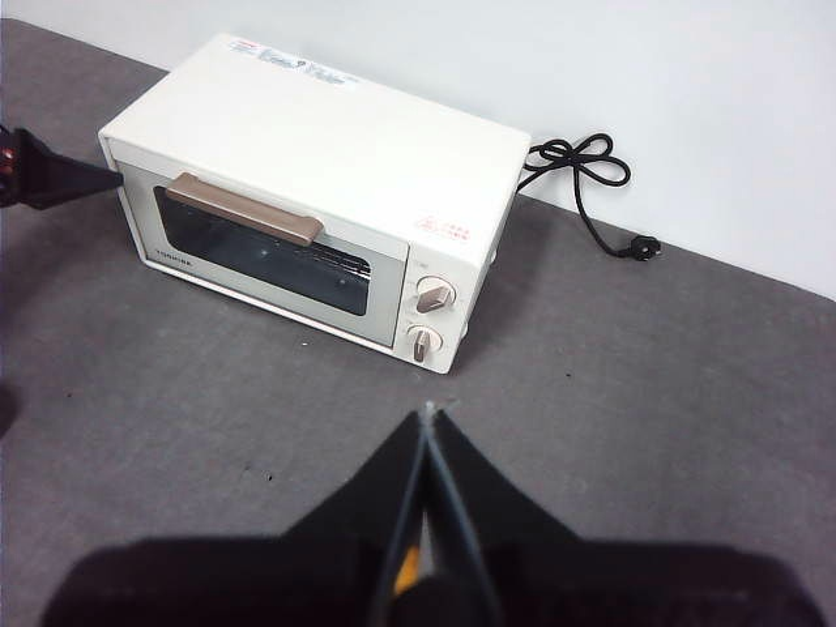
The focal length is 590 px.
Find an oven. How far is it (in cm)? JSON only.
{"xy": [338, 131], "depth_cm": 57.6}
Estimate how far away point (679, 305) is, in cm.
79.4
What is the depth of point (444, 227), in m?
0.51
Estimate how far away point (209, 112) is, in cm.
56.4
